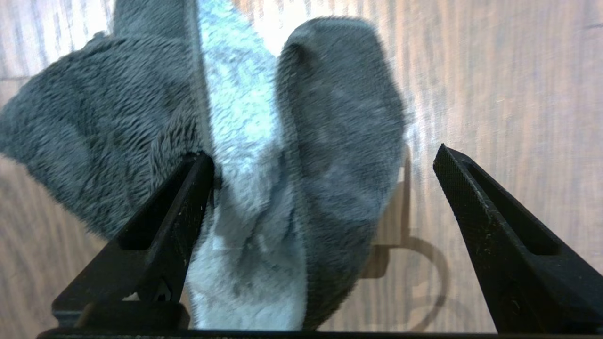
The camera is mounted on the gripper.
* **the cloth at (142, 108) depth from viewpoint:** 12.1 cm
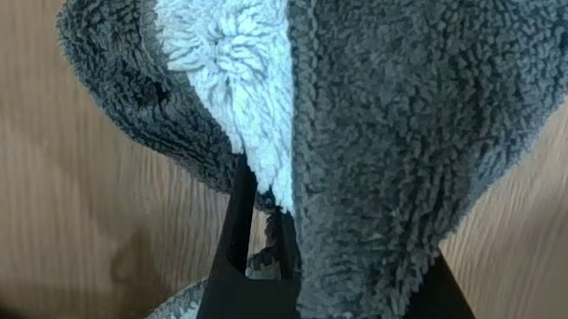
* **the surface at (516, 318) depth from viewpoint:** 50.3 cm
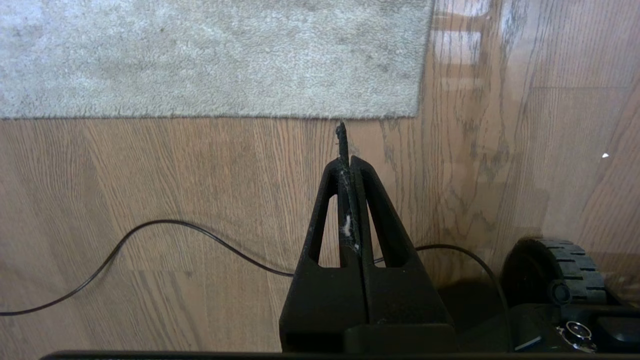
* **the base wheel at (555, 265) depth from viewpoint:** 43.5 cm
